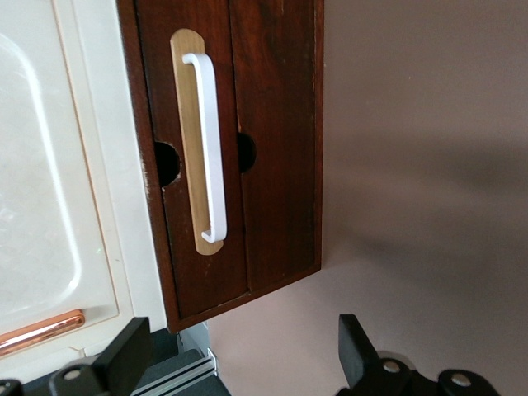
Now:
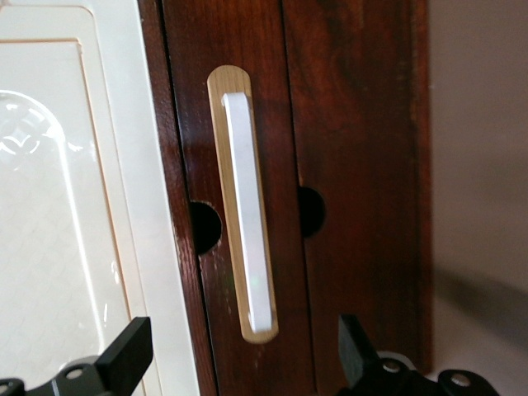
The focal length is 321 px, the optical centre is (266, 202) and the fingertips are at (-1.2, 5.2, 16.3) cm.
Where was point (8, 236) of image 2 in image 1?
out of view
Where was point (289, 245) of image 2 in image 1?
[230, 178]
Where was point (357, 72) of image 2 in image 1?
[279, 47]
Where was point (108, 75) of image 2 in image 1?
[81, 23]
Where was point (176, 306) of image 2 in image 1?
[143, 230]
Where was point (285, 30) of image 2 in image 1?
[229, 6]
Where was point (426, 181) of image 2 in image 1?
[320, 133]
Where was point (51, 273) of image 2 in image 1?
[24, 206]
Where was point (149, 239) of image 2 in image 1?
[121, 174]
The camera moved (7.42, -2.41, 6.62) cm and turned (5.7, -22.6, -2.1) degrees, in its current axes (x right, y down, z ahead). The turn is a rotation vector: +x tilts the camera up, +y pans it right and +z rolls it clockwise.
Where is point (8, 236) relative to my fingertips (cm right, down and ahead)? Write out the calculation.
Same point in image 1: out of view, so can't triangulate
Depth: about 21.3 cm
Right of the camera: about -17.3 cm
Down from the camera: about 2.3 cm
From the fingertips = (right, down, depth) - fingertips = (-17.3, 2.3, 21.3) - (-1.2, 5.2, 16.3) = (-16.1, -2.9, 5.0) cm
Would the fingertips close on that exact spot? no
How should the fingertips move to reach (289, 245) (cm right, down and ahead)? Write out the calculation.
Same point in image 1: (230, 178)
Lens distortion: small
Corrected for the turn = (230, 178) rotated by (-5.7, 22.6, 2.1) degrees = (360, 211)
Disparity in x = 360 - 289 = 71 px
Pixels from centre = 360 - 266 = 94 px
Depth = (focal length * move right - pixels from centre * move ahead) / disparity = (321 * 7.42 - 94 * 6.62) / 71 = (2381.82 - 622.28) / 71 = 1759.54 / 71 = 24.8 cm
Right of the camera = (x - centre x) * depth / focal length = (289 - 266) * 24.8 / 321 = 1.8 cm
Down from the camera = (y - centre y) * depth / focal length = (245 - 202) * 24.8 / 321 = 3.3 cm
From the fingertips = (right, down, depth) - fingertips = (1.8, 3.3, 24.8) - (-1.2, 5.2, 16.3) = (3.0, -1.9, 8.5) cm
Would the fingertips close on that exact spot? no
